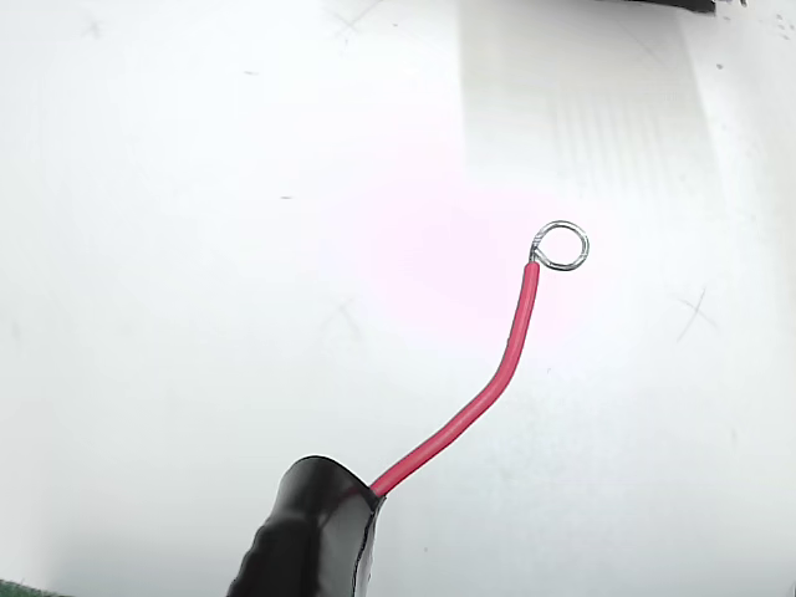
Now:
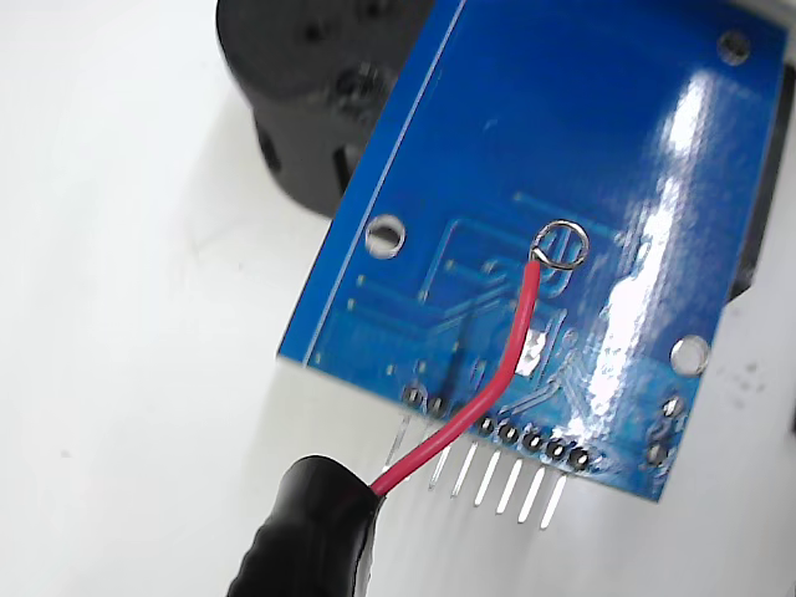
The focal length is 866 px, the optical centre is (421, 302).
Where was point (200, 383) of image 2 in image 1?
[397, 105]
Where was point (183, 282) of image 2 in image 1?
[349, 47]
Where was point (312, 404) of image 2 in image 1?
[500, 94]
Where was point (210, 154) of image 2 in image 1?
out of view
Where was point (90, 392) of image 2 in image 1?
[291, 144]
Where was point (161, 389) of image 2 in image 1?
[362, 120]
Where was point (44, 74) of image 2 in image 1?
out of view
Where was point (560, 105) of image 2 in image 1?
out of view
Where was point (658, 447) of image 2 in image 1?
out of view
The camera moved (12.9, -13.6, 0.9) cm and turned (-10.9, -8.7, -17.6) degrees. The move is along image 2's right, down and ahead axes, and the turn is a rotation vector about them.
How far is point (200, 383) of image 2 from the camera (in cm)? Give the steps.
In image 1: (397, 105)
Lens distortion: too large to triangulate
Estimated depth ≈ 25.5 cm
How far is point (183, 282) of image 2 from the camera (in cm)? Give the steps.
In image 1: (349, 47)
Lens distortion: too large to triangulate
Estimated depth ≈ 26.3 cm
